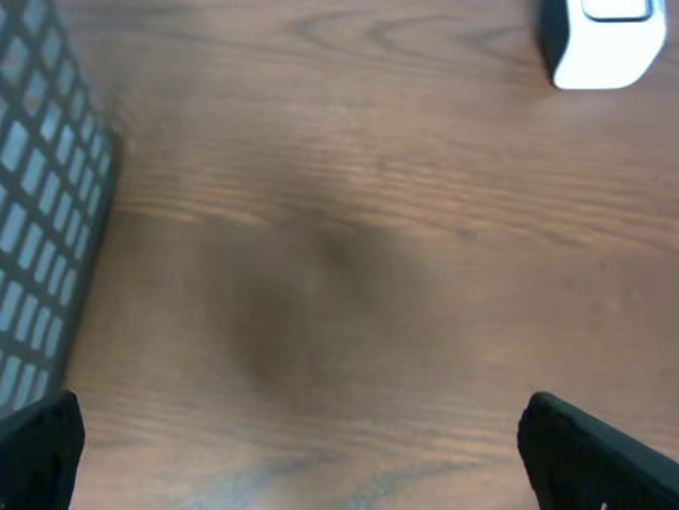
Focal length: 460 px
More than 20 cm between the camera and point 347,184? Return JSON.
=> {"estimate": true}
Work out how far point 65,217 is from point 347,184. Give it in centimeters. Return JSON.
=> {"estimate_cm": 23.5}
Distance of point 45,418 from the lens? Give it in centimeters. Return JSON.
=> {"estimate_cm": 8.0}
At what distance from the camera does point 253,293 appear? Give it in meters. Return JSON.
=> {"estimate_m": 0.371}
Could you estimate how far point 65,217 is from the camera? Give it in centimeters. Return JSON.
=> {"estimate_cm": 29.0}
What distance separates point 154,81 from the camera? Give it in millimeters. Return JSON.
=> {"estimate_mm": 454}
